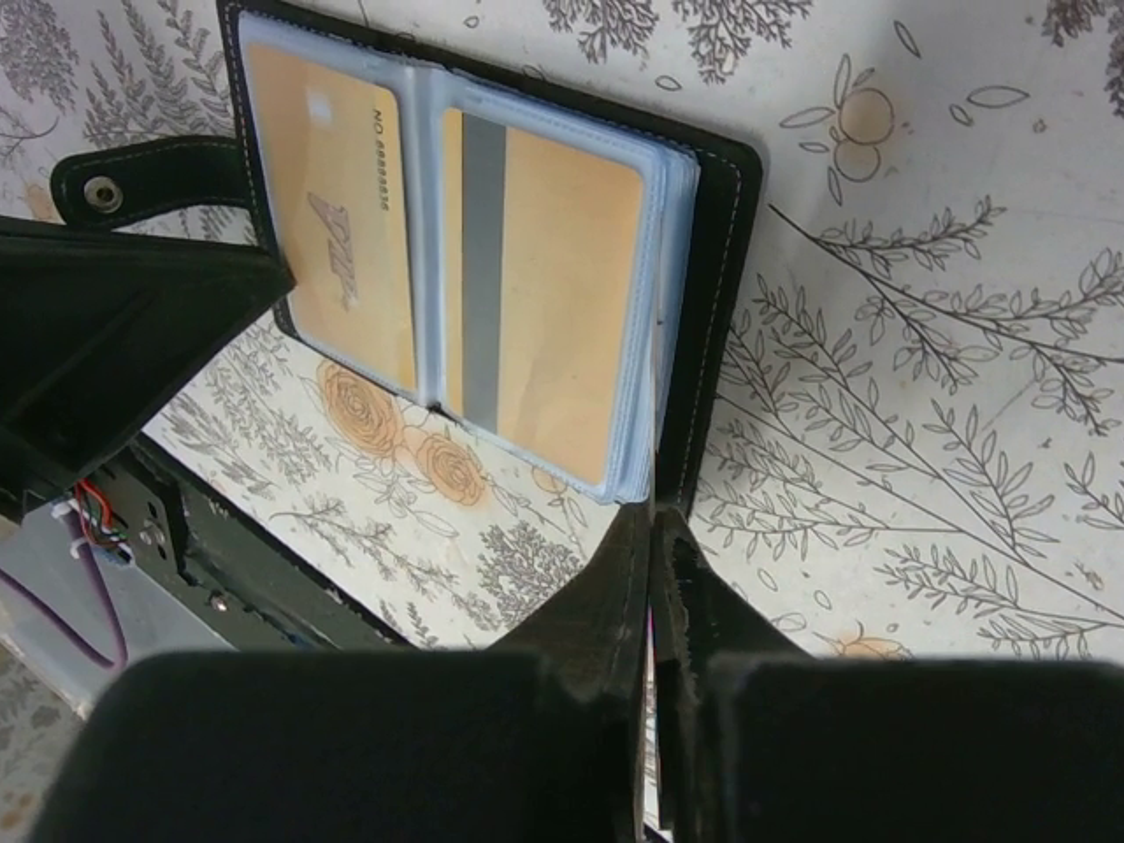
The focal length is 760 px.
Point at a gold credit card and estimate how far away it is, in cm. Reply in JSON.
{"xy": [325, 115], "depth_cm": 18.8}
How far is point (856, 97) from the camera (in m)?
0.136
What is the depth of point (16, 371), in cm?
18.9
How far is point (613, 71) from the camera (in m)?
0.157
